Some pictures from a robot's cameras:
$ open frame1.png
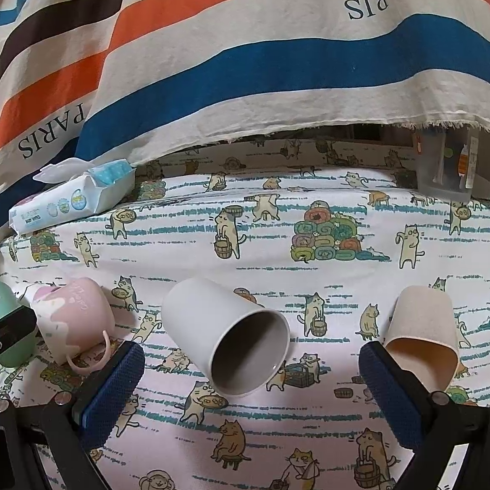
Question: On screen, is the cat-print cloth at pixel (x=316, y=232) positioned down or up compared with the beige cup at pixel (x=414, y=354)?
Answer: up

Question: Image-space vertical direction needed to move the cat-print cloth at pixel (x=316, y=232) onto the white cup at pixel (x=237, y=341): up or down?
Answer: down

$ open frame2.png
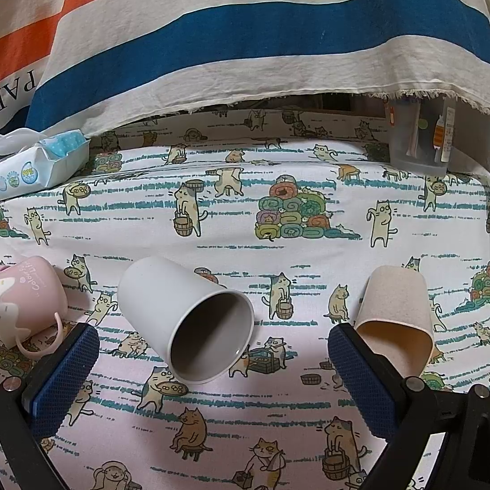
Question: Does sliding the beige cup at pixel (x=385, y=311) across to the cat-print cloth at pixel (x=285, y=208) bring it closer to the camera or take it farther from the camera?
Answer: farther

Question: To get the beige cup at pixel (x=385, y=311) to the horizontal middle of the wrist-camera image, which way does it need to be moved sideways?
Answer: left

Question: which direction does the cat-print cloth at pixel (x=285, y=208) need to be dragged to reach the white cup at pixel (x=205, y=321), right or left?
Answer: left

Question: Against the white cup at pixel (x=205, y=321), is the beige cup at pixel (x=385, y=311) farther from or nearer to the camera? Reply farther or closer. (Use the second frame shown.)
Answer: closer

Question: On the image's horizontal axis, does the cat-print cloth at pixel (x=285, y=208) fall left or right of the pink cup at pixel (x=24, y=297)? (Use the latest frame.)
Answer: right

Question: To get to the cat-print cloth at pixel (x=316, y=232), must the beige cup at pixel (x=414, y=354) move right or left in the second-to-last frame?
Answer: left

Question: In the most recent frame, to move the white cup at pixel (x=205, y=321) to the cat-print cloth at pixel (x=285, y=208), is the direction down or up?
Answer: up

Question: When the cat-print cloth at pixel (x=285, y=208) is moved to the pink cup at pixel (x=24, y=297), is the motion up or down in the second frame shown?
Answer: down

